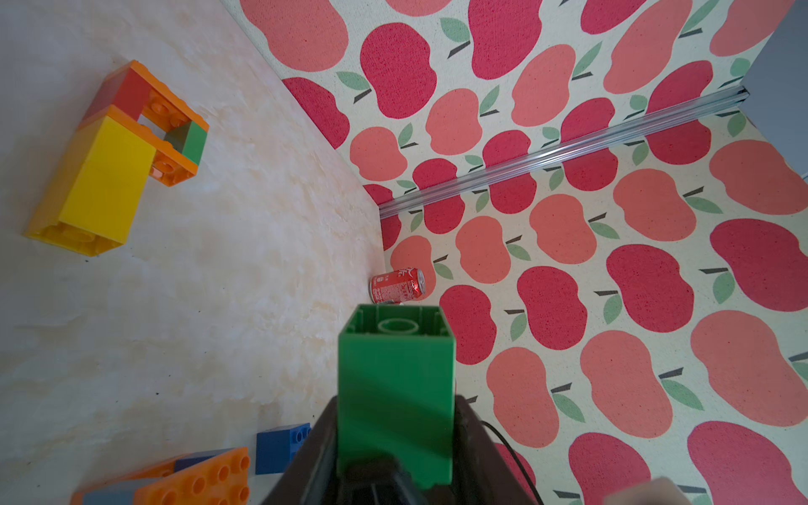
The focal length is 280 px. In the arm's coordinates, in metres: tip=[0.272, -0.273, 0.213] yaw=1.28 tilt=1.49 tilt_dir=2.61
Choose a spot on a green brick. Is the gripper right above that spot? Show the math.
Green brick: pixel (396, 363)
Going straight down, the gripper lands at: (13, 467)
Error right in the image ≈ -0.026 m, ignoring height (the point only appears right of the landing spot because of the viewpoint)
Error up in the image ≈ 0.000 m
Image right, in the arm's axes = (cos(yaw), sin(yaw)) = (cos(1.28), sin(1.28)) = (0.287, 0.958)
Image up, in the arm's axes = (-sin(yaw), cos(yaw)) = (-0.958, 0.287)
Move = error right * image right + error up * image up = -0.026 * (0.287, 0.958) + 0.000 * (-0.958, 0.287) = (-0.007, -0.025) m
New position = tip + move = (0.272, -0.273) + (-0.007, -0.025) = (0.265, -0.298) m
Distance to move = sqrt((-0.007)^2 + (-0.025)^2) = 0.026 m
Lined up (within 0.02 m)? 0.026 >= 0.02, so no
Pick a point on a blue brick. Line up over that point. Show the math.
Blue brick: pixel (280, 447)
Going straight down, the gripper lands at: (13, 467)
Error right in the image ≈ 0.152 m
Error up in the image ≈ 0.043 m
Image right, in the arm's axes = (cos(yaw), sin(yaw)) = (cos(1.28), sin(1.28)) = (0.287, 0.958)
Image up, in the arm's axes = (-sin(yaw), cos(yaw)) = (-0.958, 0.287)
Move = error right * image right + error up * image up = 0.152 * (0.287, 0.958) + 0.043 * (-0.958, 0.287) = (0.002, 0.158) m
New position = tip + move = (0.272, -0.273) + (0.002, 0.158) = (0.274, -0.115) m
Distance to move = sqrt(0.002^2 + 0.158^2) = 0.158 m
Lined up to begin with (within 0.02 m)? 0.158 >= 0.02, so no
